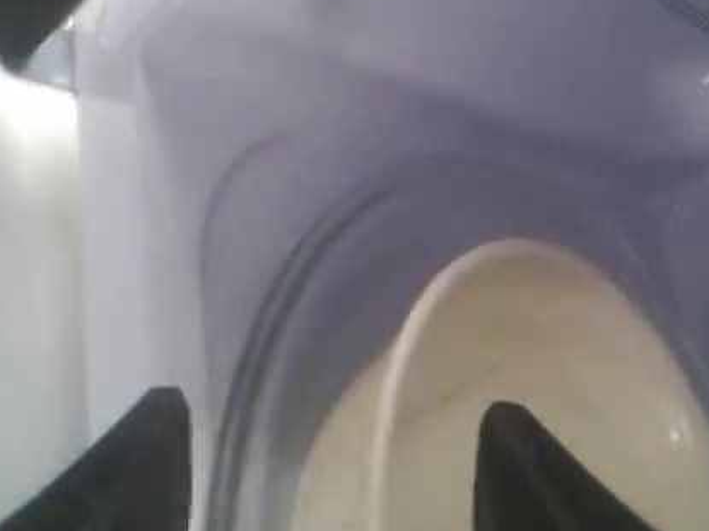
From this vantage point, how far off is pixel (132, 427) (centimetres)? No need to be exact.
Close to 10 cm.
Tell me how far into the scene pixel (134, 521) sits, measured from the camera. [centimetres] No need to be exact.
Maybe 9 cm.
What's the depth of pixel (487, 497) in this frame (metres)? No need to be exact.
About 0.11 m.
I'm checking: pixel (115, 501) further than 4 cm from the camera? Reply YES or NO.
YES
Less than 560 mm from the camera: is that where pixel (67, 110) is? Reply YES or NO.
YES
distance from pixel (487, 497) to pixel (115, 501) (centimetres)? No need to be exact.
About 5 cm apart.
